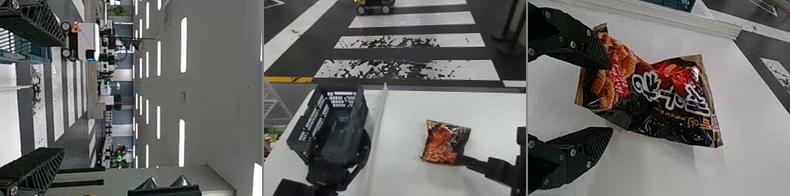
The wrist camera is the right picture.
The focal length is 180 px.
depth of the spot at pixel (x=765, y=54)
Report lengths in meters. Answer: It's roughly 2.587 meters from the lens.
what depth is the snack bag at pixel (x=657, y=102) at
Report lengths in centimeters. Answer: Its depth is about 23.0 centimeters.
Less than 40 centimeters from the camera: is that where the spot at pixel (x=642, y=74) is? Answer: yes
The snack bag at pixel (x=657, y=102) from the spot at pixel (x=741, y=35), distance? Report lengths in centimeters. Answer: Close to 305.3 centimeters.
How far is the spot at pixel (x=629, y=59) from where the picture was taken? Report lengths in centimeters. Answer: Around 22.2 centimeters.
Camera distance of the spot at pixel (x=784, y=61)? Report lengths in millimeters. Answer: That's 2625 millimeters.
